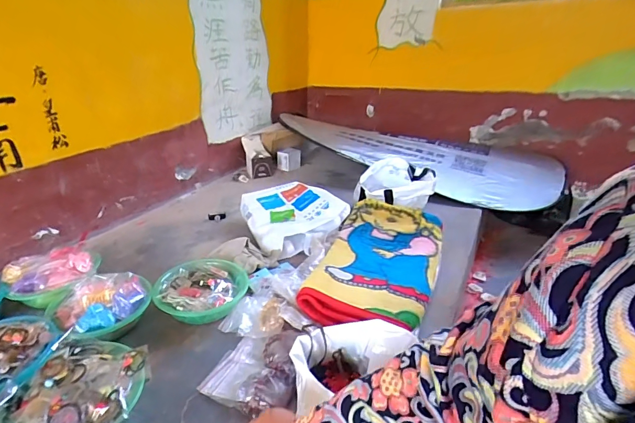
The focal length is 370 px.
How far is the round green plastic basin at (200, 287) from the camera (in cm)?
98.0
